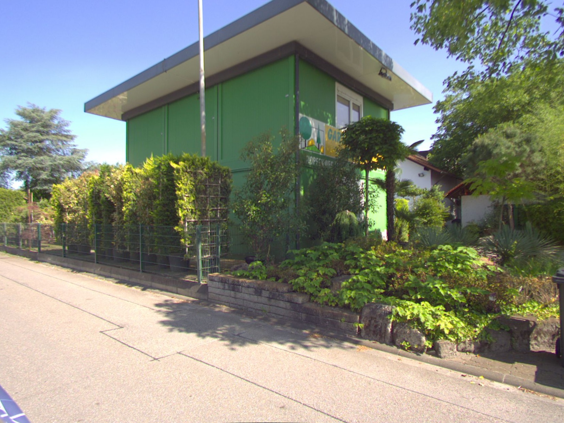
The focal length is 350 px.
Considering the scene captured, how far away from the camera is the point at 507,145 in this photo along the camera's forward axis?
53.9 ft

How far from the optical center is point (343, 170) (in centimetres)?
862

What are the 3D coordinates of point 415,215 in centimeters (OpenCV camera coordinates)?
(386, 11, 1040)

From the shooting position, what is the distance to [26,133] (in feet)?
158

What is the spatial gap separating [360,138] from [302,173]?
265cm

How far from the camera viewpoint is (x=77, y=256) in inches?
442

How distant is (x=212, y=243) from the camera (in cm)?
754

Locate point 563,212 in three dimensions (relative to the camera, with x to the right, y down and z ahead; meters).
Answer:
(12.26, 0.04, 15.85)

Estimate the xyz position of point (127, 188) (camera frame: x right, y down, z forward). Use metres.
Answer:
(-3.82, -0.56, 8.53)

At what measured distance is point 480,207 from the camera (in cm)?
2040

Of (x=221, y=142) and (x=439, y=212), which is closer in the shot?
(x=221, y=142)

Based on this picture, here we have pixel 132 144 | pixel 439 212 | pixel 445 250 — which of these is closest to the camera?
pixel 445 250

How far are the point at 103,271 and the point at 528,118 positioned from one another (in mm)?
23649

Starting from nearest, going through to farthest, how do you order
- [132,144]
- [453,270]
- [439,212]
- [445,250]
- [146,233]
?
[453,270], [445,250], [146,233], [439,212], [132,144]

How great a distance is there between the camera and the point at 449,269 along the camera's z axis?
510 cm

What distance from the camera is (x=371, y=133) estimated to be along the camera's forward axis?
9344 millimetres

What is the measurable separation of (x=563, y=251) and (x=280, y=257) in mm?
5818

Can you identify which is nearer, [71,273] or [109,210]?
[109,210]

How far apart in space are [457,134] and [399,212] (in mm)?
18746

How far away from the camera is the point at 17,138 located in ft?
151

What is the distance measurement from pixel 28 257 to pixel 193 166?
35.0ft

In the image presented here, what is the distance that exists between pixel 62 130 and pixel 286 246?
56.6 metres

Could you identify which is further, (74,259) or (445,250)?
(74,259)
